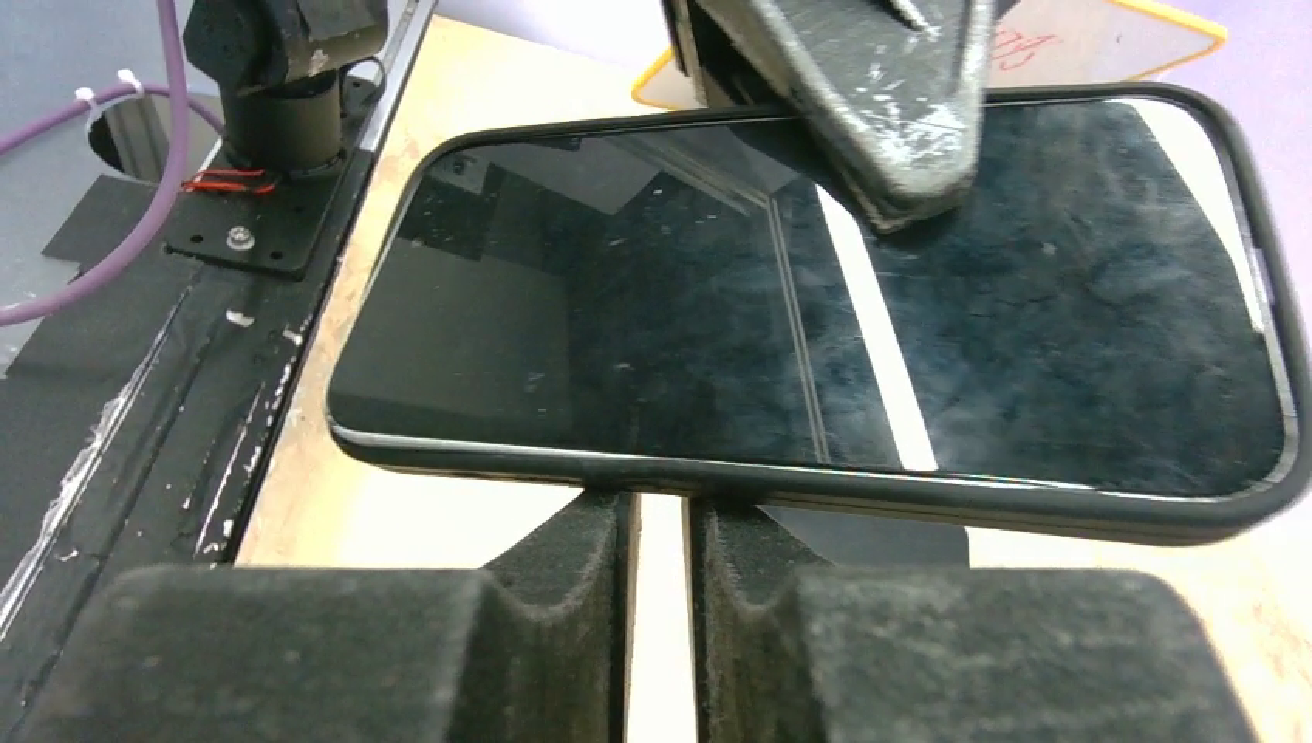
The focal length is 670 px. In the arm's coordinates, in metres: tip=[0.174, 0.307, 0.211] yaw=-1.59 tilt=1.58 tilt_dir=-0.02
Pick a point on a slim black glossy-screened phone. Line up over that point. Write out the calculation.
Slim black glossy-screened phone: at (649, 325)
Going straight down, the gripper lands at: (661, 451)
Gap right in the image ≈ -0.016 m
Gap up in the image ≈ -0.007 m, ignoring height (the point only appears above the landing spot because of the viewpoint)
Image right, in the arm's axes = (cos(yaw), sin(yaw)) = (cos(-1.59), sin(-1.59)) = (-0.019, -1.000)
Image up, in the arm's axes = (-sin(yaw), cos(yaw)) = (1.000, -0.019)
Move = gap right × image right + gap up × image up = -0.016 × (-0.019, -1.000) + (-0.007) × (1.000, -0.019) = (-0.007, 0.016) m
Target = tip + move = (0.174, 0.307) + (-0.007, 0.016) = (0.167, 0.323) m
Length of the move = √((-0.007)² + 0.016²) = 0.017 m
Lined up before the move (within 0.02 m)? 0.017 < 0.02, so yes
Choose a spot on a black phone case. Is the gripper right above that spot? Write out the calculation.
Black phone case: at (972, 502)
Going straight down, the gripper lands at: (661, 451)
Gap right in the image ≈ 0.025 m
Gap up in the image ≈ -0.040 m
Image right, in the arm's axes = (cos(yaw), sin(yaw)) = (cos(-1.59), sin(-1.59)) = (-0.019, -1.000)
Image up, in the arm's axes = (-sin(yaw), cos(yaw)) = (1.000, -0.019)
Move = gap right × image right + gap up × image up = 0.025 × (-0.019, -1.000) + (-0.040) × (1.000, -0.019) = (-0.040, -0.024) m
Target = tip + move = (0.174, 0.307) + (-0.040, -0.024) = (0.134, 0.283) m
Length of the move = √((-0.040)² + (-0.024)²) = 0.047 m
Lined up (within 0.02 m)? 0.047 ≥ 0.02, so no
